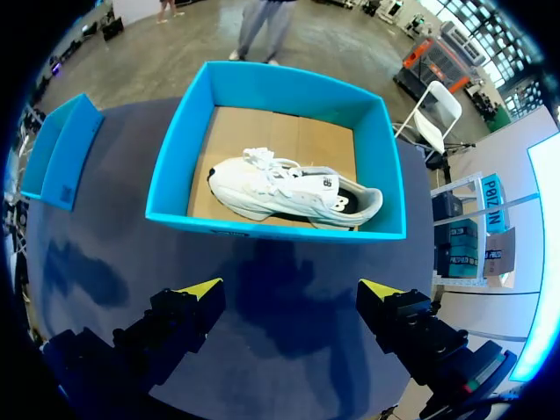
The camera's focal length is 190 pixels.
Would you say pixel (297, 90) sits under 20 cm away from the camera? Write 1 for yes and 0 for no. 0
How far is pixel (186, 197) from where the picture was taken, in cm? around 31.9 cm
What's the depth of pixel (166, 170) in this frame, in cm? around 22.0 cm
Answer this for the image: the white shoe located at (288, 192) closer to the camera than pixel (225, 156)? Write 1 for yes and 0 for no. 1
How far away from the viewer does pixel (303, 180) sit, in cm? around 26.6 cm
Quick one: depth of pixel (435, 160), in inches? around 57.4 in
